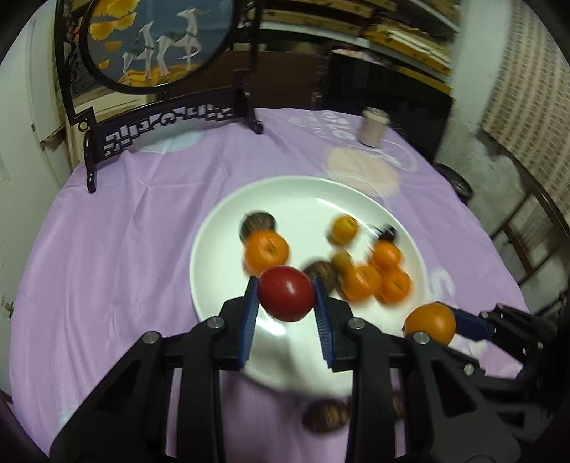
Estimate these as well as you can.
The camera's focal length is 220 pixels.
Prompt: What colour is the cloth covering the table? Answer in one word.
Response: Purple

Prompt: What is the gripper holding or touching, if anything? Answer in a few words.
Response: A round, dark red fruit

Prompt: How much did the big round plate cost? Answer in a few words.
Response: Can't tell from the photo

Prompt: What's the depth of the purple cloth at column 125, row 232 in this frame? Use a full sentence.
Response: The purple cloth at column 125, row 232 is at a depth of 9 inches.

